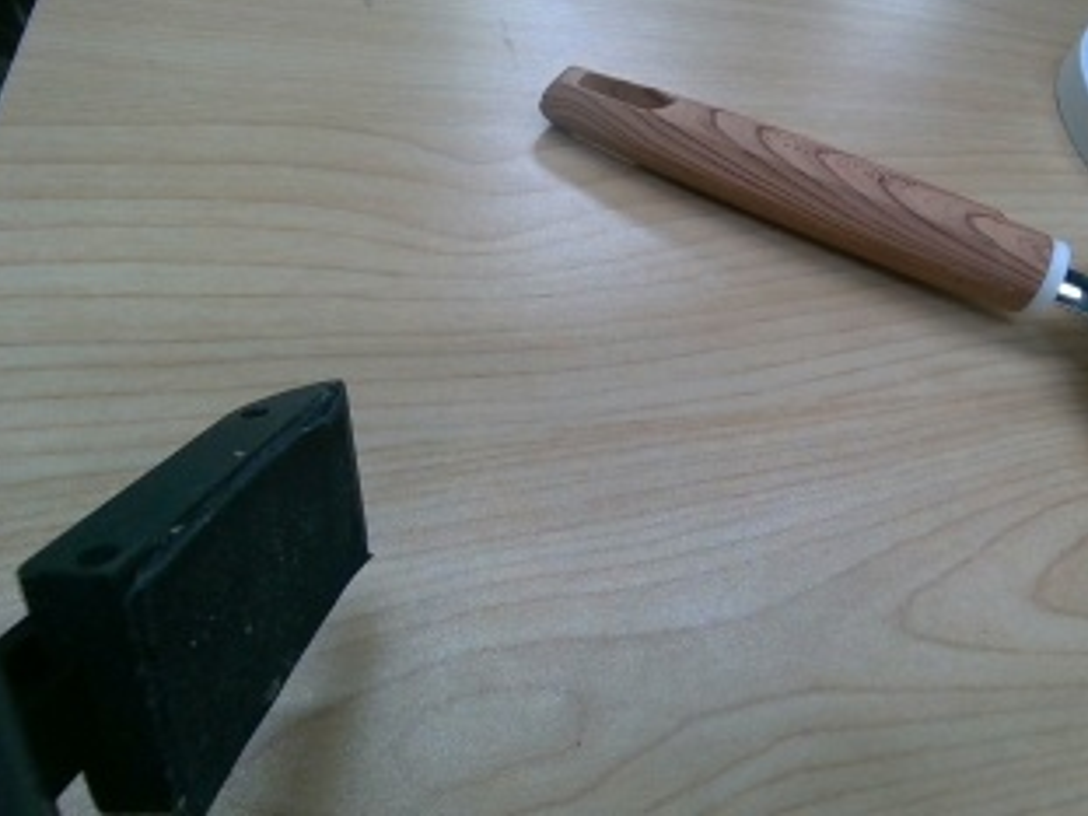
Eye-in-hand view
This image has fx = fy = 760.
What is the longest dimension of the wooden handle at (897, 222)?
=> 11.9 cm
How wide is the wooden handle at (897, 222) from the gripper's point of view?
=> 1.9 cm
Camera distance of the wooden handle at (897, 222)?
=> 16.1 cm
